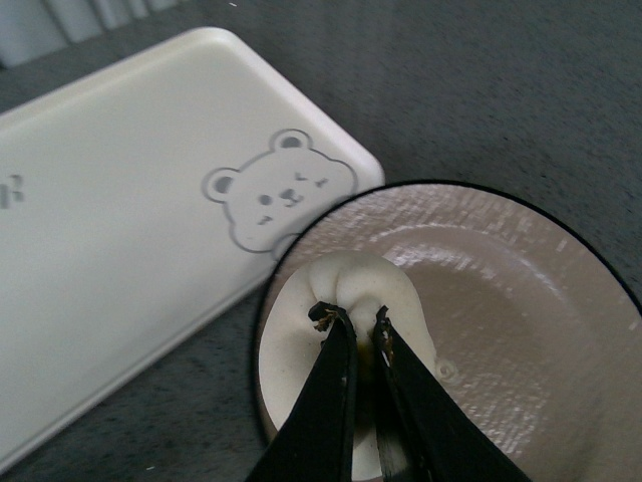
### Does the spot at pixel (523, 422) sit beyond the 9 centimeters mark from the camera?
yes

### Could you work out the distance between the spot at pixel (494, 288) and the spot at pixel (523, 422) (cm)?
7.7 centimeters

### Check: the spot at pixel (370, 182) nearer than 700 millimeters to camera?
yes

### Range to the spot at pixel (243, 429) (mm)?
236 millimeters

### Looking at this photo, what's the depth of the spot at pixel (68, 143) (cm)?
34.7 centimeters

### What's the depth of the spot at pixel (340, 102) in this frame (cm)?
37.5 centimeters

